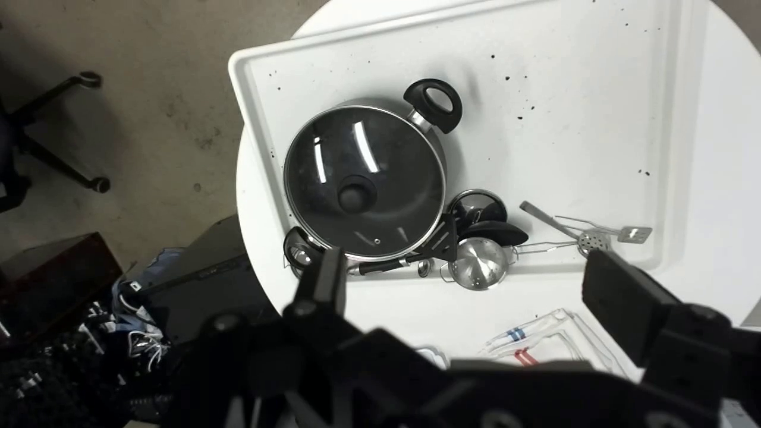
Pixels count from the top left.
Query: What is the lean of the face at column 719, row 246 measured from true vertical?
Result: Approximately 90°.
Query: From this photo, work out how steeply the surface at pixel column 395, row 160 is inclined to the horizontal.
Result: Approximately 10°.
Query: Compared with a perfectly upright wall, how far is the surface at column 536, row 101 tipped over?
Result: Approximately 89°.
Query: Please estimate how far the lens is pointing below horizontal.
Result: Approximately 60°.
